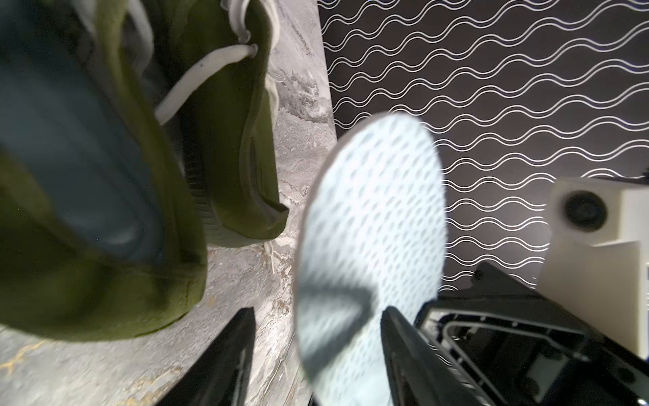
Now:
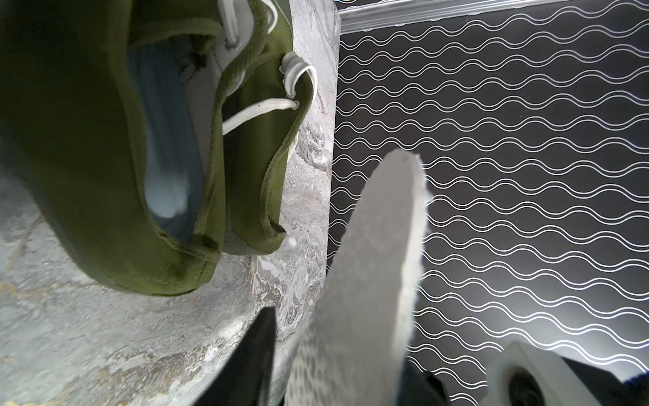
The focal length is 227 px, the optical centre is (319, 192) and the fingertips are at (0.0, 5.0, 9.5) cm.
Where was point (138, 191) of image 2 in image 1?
[54, 233]
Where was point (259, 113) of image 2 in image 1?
[206, 77]
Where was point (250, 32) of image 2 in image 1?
out of view
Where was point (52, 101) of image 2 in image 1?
out of view
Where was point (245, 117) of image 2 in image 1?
[188, 88]
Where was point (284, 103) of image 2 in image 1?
[237, 52]
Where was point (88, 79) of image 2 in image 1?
out of view
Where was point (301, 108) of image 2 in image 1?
[262, 53]
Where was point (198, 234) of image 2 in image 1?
[172, 251]
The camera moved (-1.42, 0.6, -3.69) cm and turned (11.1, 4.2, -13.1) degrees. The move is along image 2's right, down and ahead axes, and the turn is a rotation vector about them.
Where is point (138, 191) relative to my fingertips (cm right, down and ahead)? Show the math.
Match in image 1: (54, 233)
Lens distortion: small
Without the rotation = (54, 233) rotated by (-11.1, -4.2, 13.1) degrees = (-6, 214)
Disparity in x = -6 - 138 = -144 px
Pixels from centre = -6 - 319 = -325 px
Depth = (focal length * move right - pixels from centre * move ahead) / disparity = (227 * (-1.42) - (-325) * (-3.69)) / (-144) = (-322.34 - 1199.25) / (-144) = -1521.59 / (-144) = 10.6 cm
Right of the camera = (x - centre x) * depth / focal length = (138 - 319) * 10.6 / 227 = -8.5 cm
Down from the camera = (y - centre y) * depth / focal length = (191 - 192) * 10.6 / 227 = 0.0 cm
Offset = (right, down, depth) - fingertips = (-8.5, 0.0, 10.6) - (0.0, 5.0, 9.5) = (-8.5, -5.0, 1.1) cm
Between the fingers? no
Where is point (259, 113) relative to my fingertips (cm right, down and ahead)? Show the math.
Match in image 1: (206, 77)
Lens distortion: small
Without the rotation = (206, 77) rotated by (-11.1, -4.2, 13.1) degrees = (218, 102)
Disparity in x = 218 - 259 = -41 px
Pixels from centre = 218 - 319 = -101 px
Depth = (focal length * move right - pixels from centre * move ahead) / disparity = (227 * (-1.42) - (-101) * (-3.69)) / (-41) = (-322.34 - 372.69) / (-41) = -695.03 / (-41) = 17.0 cm
Right of the camera ≈ -4.5 cm
Down from the camera ≈ -5.5 cm
Offset = (right, down, depth) - fingertips = (-4.5, -5.5, 17.0) - (0.0, 5.0, 9.5) = (-4.5, -10.5, 7.5) cm
Between the fingers? no
